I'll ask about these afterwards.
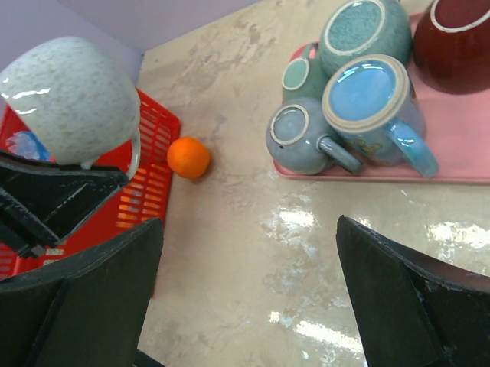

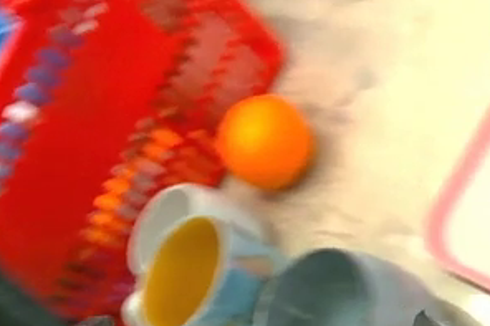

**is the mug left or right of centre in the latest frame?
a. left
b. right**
b

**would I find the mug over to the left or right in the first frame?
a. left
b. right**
b

